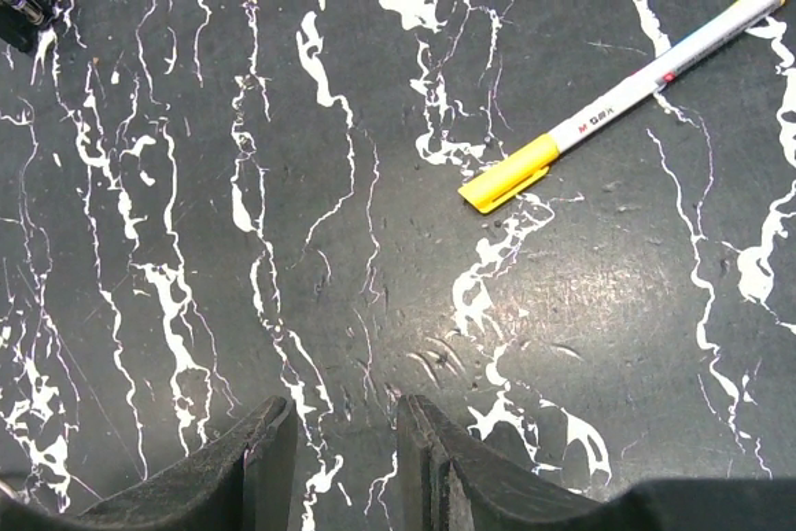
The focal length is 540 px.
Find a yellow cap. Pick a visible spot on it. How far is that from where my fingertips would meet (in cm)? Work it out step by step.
Where the fingertips would meet: pixel (328, 395), depth ≈ 14.9 cm
Yellow cap: pixel (496, 185), depth ≈ 22.5 cm
Ahead = object depth - fingertip depth = 22.5 - 14.9 = 7.6 cm
Right of the fingertips ≈ 6.6 cm
Down from the fingertips ≈ -7.9 cm
Straight-line distance = √(ahead² + right² + down²) = √(7.6² + 6.6² + (-7.9)²) = 12.8 cm
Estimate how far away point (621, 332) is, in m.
0.214
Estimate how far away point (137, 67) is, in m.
0.304
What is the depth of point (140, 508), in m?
0.071
